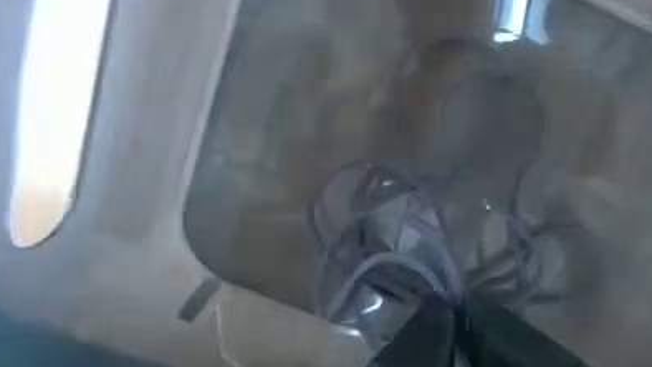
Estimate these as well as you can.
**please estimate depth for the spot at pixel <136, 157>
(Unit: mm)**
About 176 mm from the camera.

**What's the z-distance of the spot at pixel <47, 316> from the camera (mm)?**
Approximately 201 mm.

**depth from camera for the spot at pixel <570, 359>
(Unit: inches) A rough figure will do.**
Close to 3 in.

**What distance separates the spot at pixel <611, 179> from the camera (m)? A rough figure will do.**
Maybe 0.15 m.

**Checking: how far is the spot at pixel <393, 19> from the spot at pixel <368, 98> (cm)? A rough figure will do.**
I'd say 2 cm.

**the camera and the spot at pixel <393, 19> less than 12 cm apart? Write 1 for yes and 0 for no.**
0

